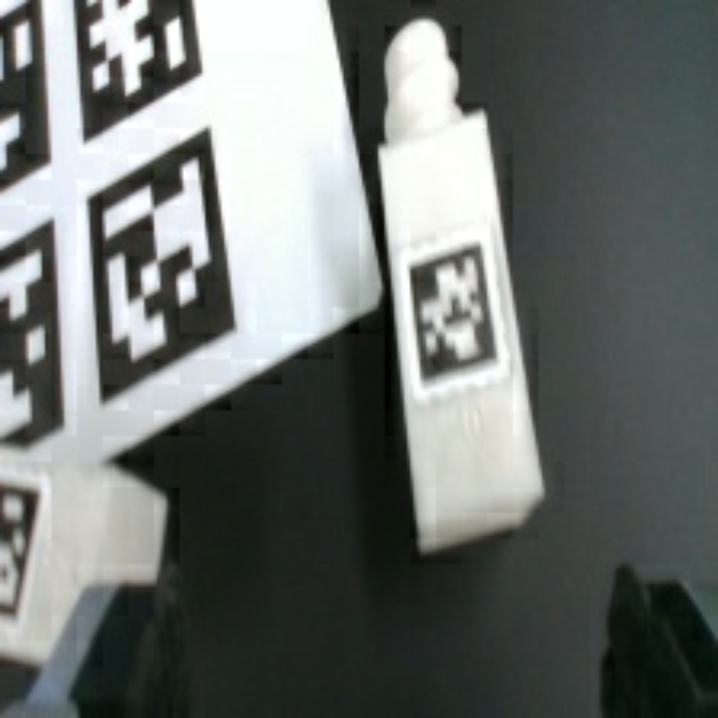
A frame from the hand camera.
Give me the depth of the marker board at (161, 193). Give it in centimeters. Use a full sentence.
The depth of the marker board at (161, 193) is 18.4cm.
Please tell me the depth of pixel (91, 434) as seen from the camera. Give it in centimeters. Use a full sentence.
The z-distance from the camera to pixel (91, 434) is 17.0cm.
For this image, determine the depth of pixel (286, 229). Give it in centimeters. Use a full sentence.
In this image, the depth of pixel (286, 229) is roughly 17.6cm.
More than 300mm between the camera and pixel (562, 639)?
No
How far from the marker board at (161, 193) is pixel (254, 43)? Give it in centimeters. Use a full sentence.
The real-world distance between pixel (254, 43) and the marker board at (161, 193) is approximately 4.7cm.
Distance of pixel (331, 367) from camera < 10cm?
No
